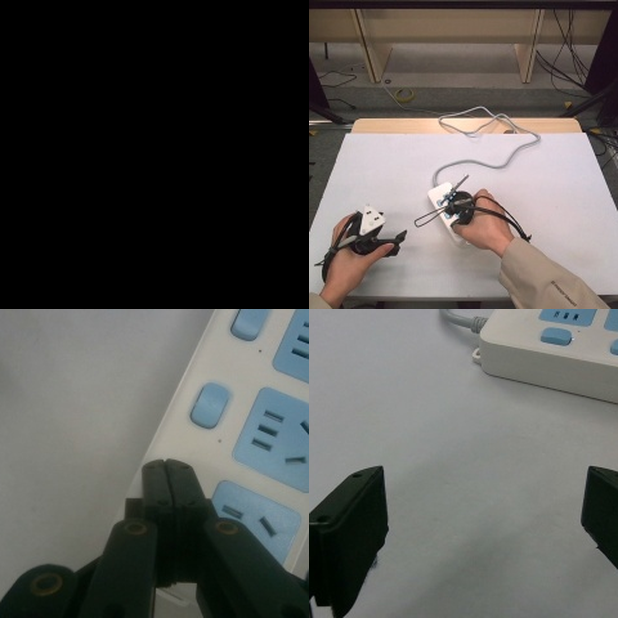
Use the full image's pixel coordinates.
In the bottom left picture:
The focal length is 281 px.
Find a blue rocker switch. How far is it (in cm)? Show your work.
Pixel: (209, 406)
Edge pixels: (201, 425), (219, 385)
Apparent size = √((219 − 201)² + (425 − 385)²) = 44 px
True size ≈ 1.8 cm
Depth = focal length × true size / apparent size = 281 × 1.8 / 44 = 11.5 cm
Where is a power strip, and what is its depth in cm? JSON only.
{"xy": [177, 447], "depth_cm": 11.4}
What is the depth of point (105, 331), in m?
0.153
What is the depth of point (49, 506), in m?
0.143
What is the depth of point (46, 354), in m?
0.153
